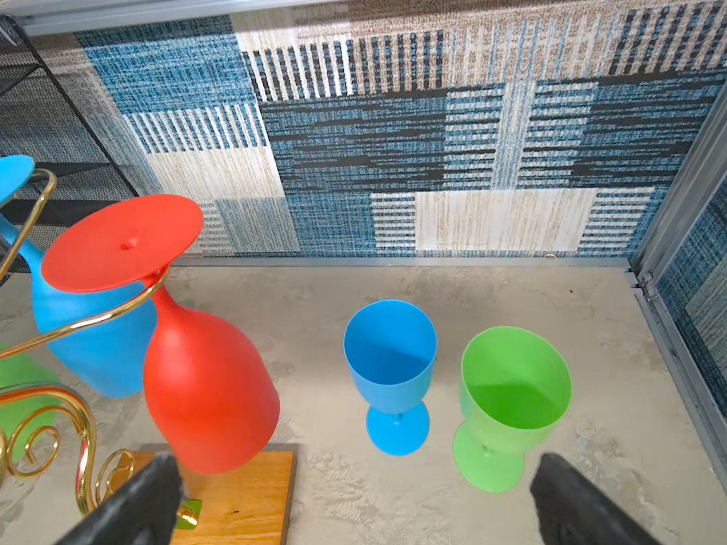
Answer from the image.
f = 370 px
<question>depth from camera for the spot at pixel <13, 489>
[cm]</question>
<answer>44.5 centimeters</answer>
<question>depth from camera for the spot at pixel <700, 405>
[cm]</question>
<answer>46.4 centimeters</answer>
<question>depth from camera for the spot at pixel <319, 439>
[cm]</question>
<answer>44.2 centimeters</answer>
